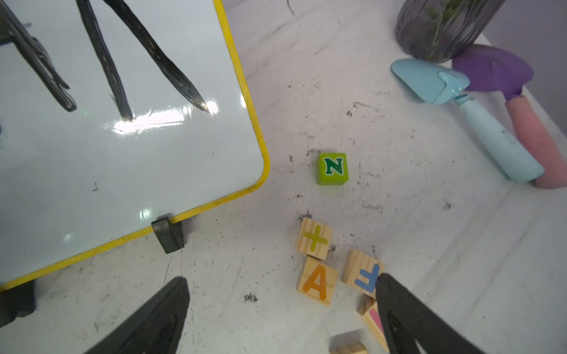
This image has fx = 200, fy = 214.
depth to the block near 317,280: 17.9 centimeters.
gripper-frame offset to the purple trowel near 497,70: 27.3 centimeters right, 8.4 centimeters up, 21.8 centimeters forward.
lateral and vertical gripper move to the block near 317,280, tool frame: 3.3 centimeters right, 7.4 centimeters down.
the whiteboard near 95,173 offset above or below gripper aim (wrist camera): 1.8 centimeters up.
